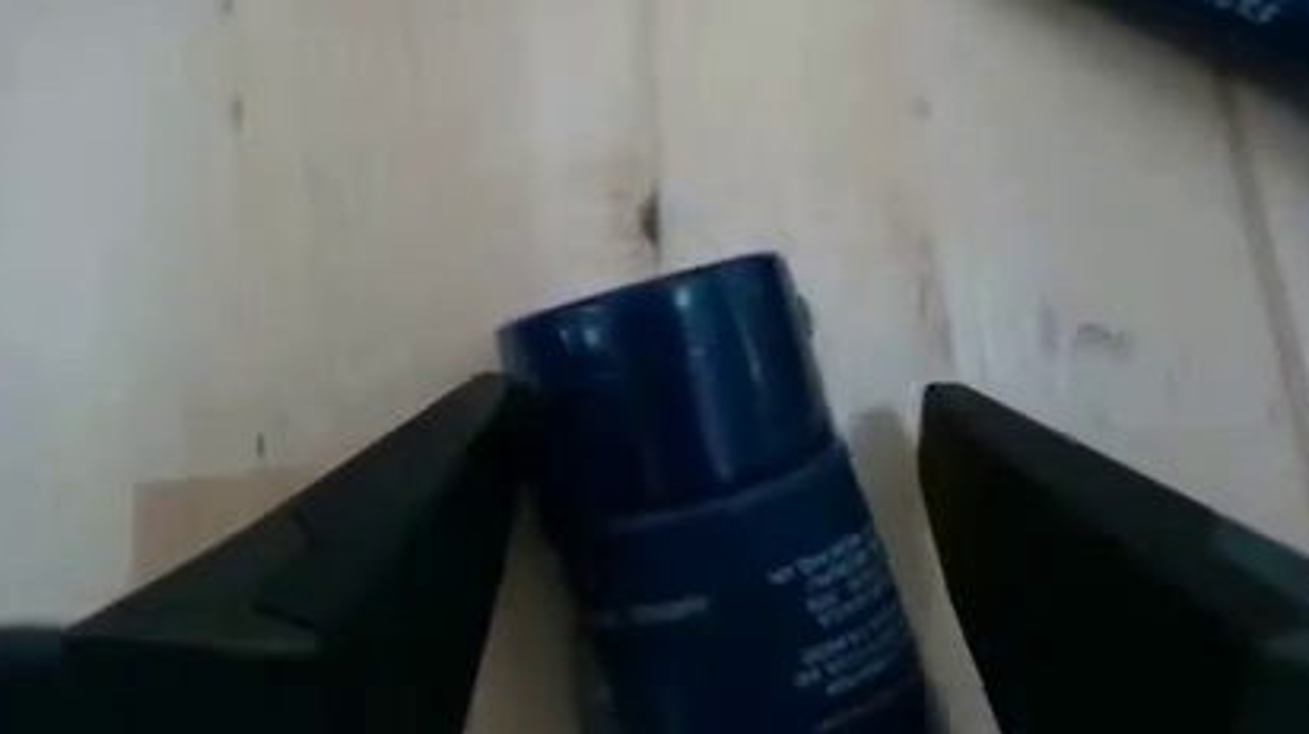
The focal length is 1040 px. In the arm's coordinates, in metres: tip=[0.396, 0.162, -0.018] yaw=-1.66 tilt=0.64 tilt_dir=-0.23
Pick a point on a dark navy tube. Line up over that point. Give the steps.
Dark navy tube: pixel (764, 687)
Spot straight below the gripper: (720, 422)
Offset right in the picture ≈ -0.002 m
Offset up in the picture ≈ -0.023 m
Picture right, in the arm's axes = (cos(yaw), sin(yaw)) = (cos(-1.66), sin(-1.66)) = (-0.089, -0.996)
Picture up, in the arm's axes = (-sin(yaw), cos(yaw)) = (0.996, -0.089)
Move = offset right × picture right + offset up × picture up = -0.002 × (-0.089, -0.996) + (-0.023) × (0.996, -0.089) = (-0.023, 0.004) m
Target = tip + move = (0.396, 0.162) + (-0.023, 0.004) = (0.373, 0.166) m
Length of the move = √((-0.023)² + 0.004²) = 0.023 m
Already lined up (within 0.02 m)? 0.023 ≥ 0.02, so no
